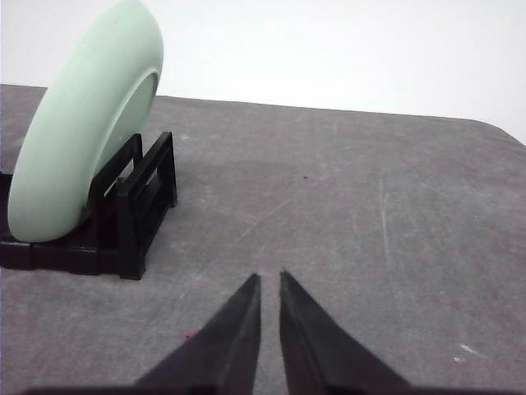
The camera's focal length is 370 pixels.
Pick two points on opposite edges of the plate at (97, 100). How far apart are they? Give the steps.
Actual span ≈ 17.7 cm
Edges: (13, 235), (153, 18)
Apparent span = √((153 - 13)² + (235 - 18)²) = 258 px
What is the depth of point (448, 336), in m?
0.267
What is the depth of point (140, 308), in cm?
27.0
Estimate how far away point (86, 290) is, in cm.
28.0
